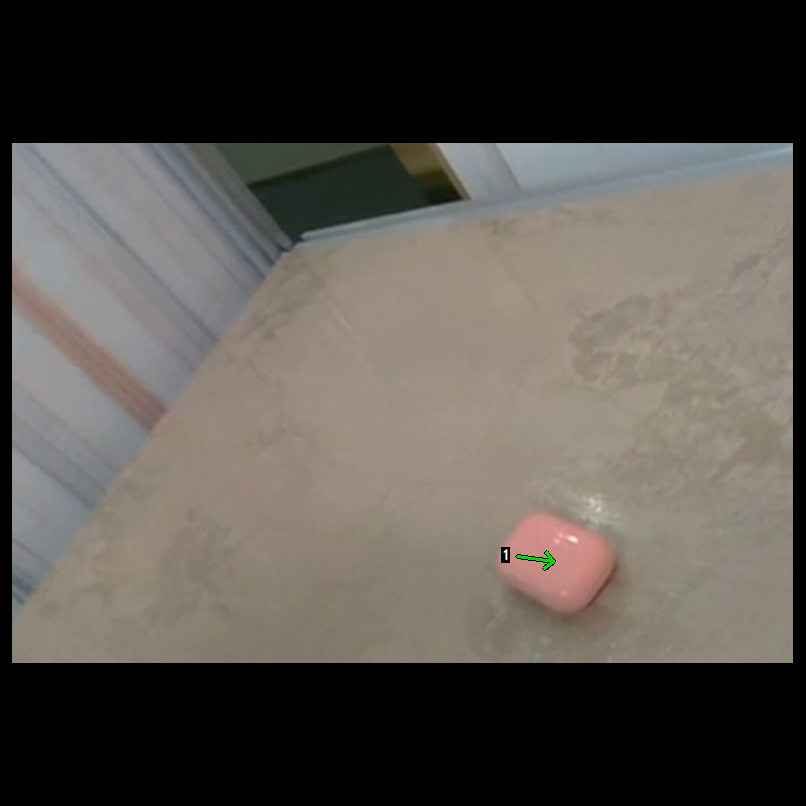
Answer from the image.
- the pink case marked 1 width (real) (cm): 5.8
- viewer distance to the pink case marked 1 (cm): 41.7
